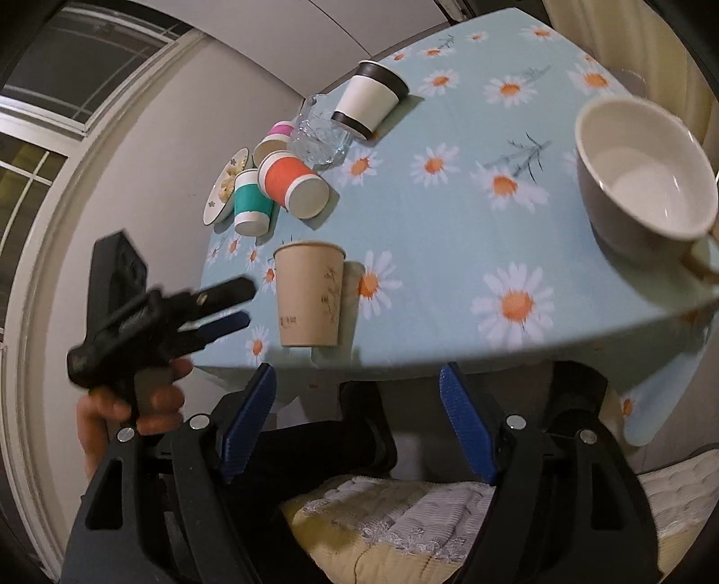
In a depth map where nearer surfaces are rendered brighter, which of the brown paper cup at x=308, y=266 or the teal-sleeved cup at x=253, y=207 would appear brighter?
Answer:
the brown paper cup
Suppose a radar at the camera lens pinged once. Would the echo off the teal-sleeved cup at x=253, y=207 arrive before the echo off the brown paper cup at x=308, y=266?
Answer:
no
